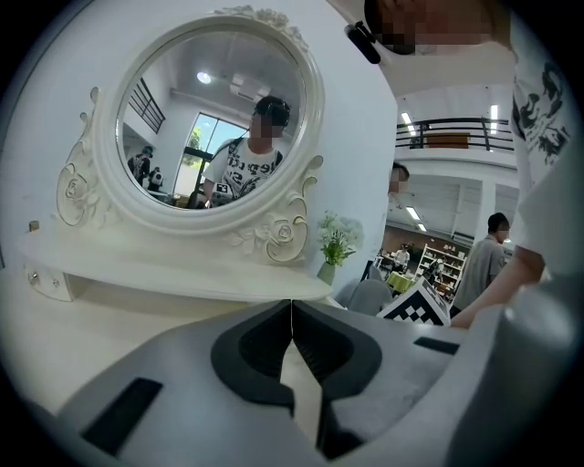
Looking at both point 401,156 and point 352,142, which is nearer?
point 352,142

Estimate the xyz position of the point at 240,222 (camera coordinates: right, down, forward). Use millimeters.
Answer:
(-111, -24, 285)

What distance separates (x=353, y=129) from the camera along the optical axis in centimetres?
42.4

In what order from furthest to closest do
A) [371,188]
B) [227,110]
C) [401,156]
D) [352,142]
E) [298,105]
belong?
1. [401,156]
2. [371,188]
3. [352,142]
4. [298,105]
5. [227,110]

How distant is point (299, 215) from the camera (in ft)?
1.201

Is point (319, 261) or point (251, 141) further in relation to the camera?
point (319, 261)

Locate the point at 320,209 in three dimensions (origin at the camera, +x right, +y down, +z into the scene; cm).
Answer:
(8.9, -7.5, 42.3)

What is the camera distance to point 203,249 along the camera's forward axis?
0.878 feet

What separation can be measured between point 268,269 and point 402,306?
0.938 feet

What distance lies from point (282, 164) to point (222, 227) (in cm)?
19.9

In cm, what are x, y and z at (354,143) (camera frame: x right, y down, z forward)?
(23.8, -34.3, 44.6)

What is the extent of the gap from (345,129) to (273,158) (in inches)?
12.21

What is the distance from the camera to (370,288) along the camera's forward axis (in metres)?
0.669

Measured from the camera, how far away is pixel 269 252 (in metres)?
0.344

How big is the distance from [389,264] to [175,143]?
601.9 centimetres

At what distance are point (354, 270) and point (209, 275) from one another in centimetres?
69.1

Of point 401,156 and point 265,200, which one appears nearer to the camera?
point 265,200

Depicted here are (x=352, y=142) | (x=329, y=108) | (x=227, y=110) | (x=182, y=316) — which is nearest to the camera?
(x=182, y=316)

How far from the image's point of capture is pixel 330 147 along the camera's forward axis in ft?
1.259

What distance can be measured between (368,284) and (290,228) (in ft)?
2.003

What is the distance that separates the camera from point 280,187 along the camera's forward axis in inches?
12.12

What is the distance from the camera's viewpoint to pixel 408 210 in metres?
3.503

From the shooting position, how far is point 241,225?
0.963 ft
